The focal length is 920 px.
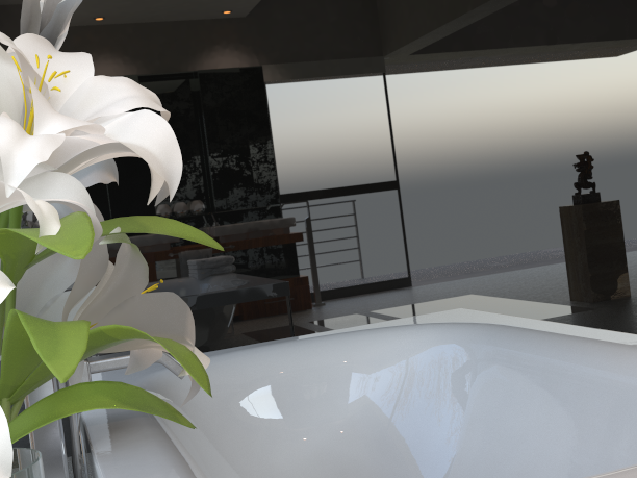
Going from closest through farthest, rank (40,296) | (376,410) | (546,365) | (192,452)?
(40,296) → (546,365) → (192,452) → (376,410)

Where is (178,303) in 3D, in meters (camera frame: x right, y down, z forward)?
(-0.12, 0.06, 0.80)

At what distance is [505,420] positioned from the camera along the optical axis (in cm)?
248

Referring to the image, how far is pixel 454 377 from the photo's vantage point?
9.03ft

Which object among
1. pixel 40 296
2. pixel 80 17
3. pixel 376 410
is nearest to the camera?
pixel 40 296

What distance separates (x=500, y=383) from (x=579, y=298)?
2.32m

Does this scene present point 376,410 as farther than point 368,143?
No

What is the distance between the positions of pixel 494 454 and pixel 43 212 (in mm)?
2034

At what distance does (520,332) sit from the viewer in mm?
2560

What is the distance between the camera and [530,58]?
463 centimetres

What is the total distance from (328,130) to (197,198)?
0.70 m

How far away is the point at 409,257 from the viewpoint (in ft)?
14.6

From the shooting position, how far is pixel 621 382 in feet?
6.68

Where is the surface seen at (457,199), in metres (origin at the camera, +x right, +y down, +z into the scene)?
(0.68, -0.19, 4.51)

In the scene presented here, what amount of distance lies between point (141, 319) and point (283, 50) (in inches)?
141

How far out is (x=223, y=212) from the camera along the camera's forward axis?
4.18m

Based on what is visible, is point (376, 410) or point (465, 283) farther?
point (465, 283)

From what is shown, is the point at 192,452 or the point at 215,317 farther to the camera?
the point at 215,317

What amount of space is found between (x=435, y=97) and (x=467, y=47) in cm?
31

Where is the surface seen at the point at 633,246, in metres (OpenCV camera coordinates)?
(1.66, 0.04, 4.81)

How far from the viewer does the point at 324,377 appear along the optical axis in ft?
9.42

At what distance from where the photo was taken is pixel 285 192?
4.26 meters

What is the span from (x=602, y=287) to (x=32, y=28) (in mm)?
4319
